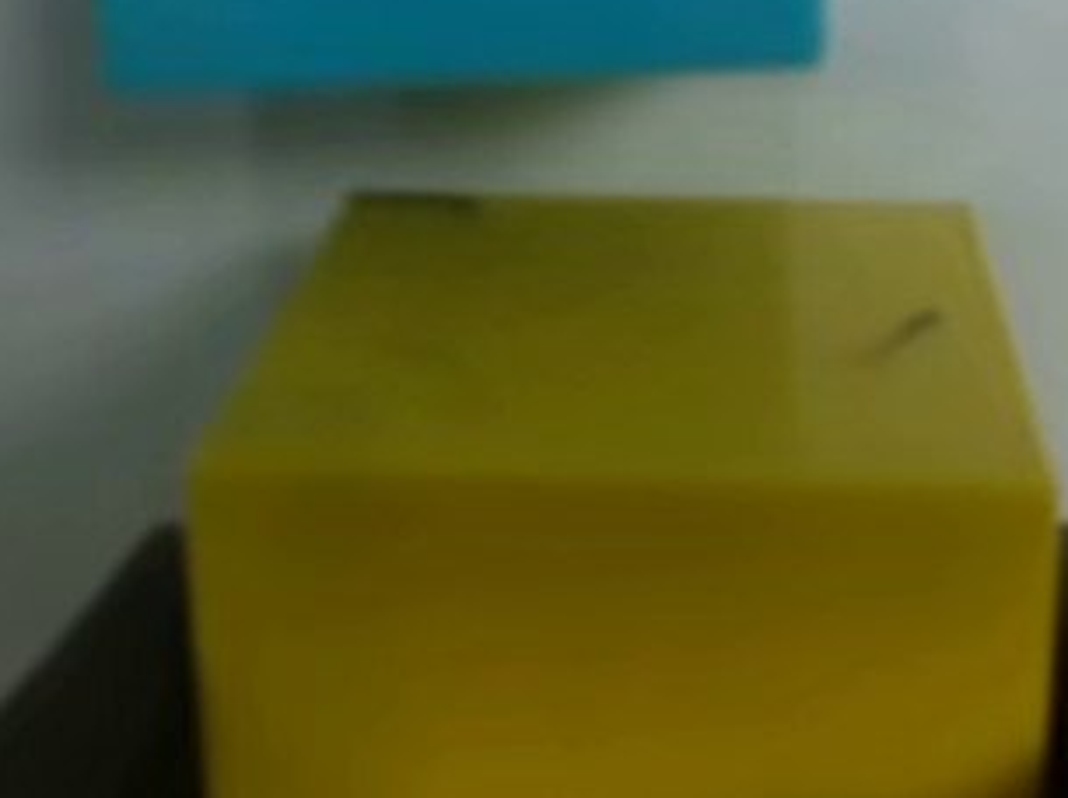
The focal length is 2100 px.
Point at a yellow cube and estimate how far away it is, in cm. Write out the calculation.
Location: (628, 554)
Edges: (194, 589), (1055, 589)
Size in the image = 1055 - 194 = 861 px
Actual size ≈ 3.9 cm
Depth = focal length · actual size / size in the image = 2100 · 3.9 / 861 = 9.5 cm
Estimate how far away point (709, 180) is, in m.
0.161
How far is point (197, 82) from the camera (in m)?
0.118
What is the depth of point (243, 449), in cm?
9.8
